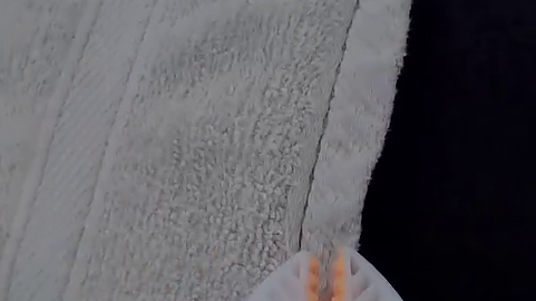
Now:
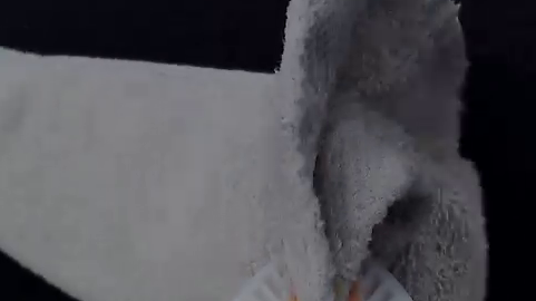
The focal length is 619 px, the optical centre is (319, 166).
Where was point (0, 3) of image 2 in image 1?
out of view
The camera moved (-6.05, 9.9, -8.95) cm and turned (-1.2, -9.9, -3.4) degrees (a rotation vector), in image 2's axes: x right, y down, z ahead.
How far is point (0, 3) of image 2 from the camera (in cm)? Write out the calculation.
Match in image 1: out of view, so can't triangulate
Depth by eye ~ 35.2 cm
